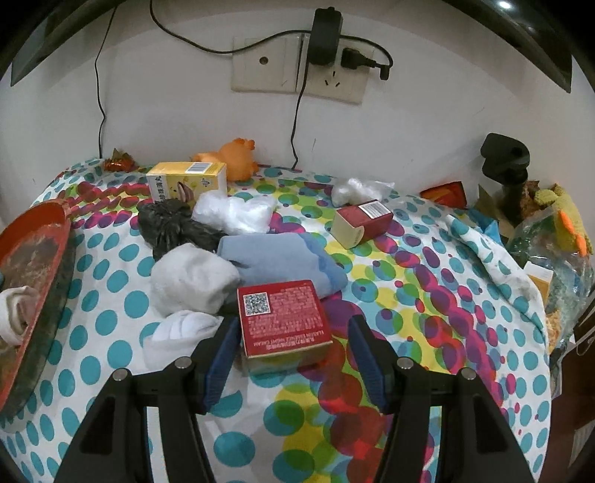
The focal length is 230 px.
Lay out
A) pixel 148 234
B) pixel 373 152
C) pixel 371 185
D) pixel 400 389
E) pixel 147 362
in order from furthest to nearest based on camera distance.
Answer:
pixel 373 152
pixel 371 185
pixel 148 234
pixel 147 362
pixel 400 389

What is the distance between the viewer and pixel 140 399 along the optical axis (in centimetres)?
5.7

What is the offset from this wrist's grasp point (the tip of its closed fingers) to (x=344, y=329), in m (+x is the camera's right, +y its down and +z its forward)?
(0.036, 0.018, 0.031)

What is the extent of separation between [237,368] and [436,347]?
156 mm

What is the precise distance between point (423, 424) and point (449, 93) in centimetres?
35.5

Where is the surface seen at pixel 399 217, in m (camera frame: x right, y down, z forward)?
(0.137, -0.051, 0.271)

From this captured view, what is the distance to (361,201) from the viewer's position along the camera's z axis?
0.248 m

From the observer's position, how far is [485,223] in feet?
0.879

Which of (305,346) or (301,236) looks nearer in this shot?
(305,346)

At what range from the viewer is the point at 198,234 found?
0.164 metres

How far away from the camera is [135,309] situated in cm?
14.9

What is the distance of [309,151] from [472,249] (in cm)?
25.6

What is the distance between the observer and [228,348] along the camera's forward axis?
92mm

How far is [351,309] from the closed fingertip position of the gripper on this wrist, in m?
0.063

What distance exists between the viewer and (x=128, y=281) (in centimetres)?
16.4

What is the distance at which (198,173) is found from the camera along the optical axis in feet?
0.650

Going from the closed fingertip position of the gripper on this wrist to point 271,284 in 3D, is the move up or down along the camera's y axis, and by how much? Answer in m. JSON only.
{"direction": "up", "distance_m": 0.020}

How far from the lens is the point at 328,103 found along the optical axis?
0.799 feet

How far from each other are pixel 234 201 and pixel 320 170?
6.91 inches

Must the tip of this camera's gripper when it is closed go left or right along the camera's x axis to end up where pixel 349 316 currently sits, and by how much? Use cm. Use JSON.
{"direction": "right", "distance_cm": 4.2}

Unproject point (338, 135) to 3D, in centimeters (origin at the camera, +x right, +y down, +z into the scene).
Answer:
(6.1, -16.4, 27.6)

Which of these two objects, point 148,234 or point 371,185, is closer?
point 148,234

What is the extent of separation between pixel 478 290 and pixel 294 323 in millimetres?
228

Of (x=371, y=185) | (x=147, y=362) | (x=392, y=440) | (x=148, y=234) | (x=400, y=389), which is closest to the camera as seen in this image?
(x=392, y=440)

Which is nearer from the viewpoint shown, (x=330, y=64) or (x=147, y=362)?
(x=147, y=362)

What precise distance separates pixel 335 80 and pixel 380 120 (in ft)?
0.269

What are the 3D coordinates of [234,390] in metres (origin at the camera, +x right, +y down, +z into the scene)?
(-0.037, 0.085, 0.123)
